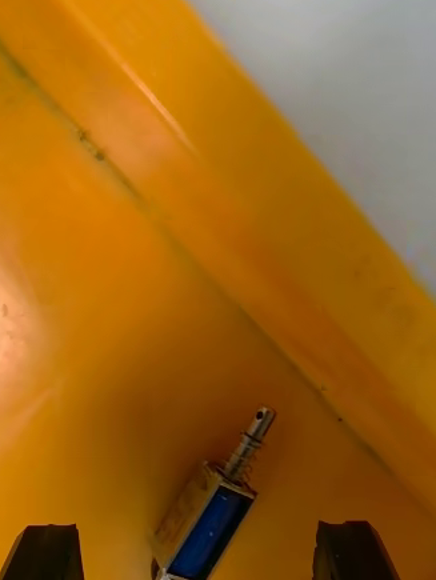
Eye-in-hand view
Distance from camera: which is greater, point <320, 323> or point <23, 54>?
Point <23, 54>.
How far from the camera would you say point <276, 423> is?
15.9 centimeters.
Report the point-to-point distance between point <372, 299> and point <320, 323>.
1.2 centimeters.
Depth reading at point <435, 564>?
17.2 centimeters.
Tell me the distance between the camera and point <199, 506>.
14.2 centimeters.
